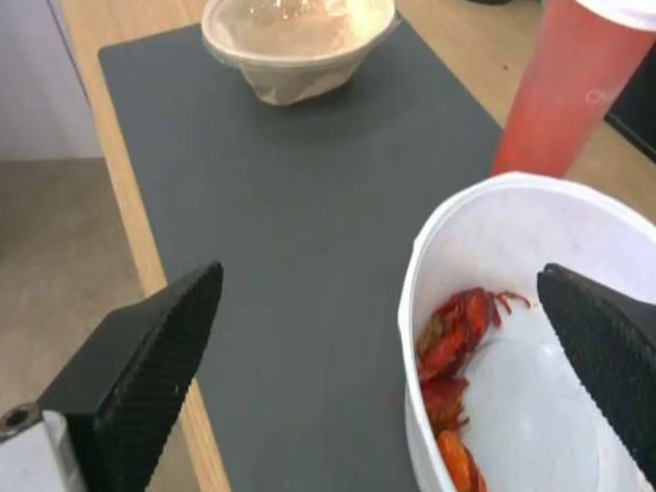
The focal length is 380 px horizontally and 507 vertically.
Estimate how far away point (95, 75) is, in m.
0.430
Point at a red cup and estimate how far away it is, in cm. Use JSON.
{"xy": [587, 54], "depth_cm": 25.9}
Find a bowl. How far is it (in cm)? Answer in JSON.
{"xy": [332, 33], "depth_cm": 46.7}
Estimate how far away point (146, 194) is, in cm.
35.7
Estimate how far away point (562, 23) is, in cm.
26.1
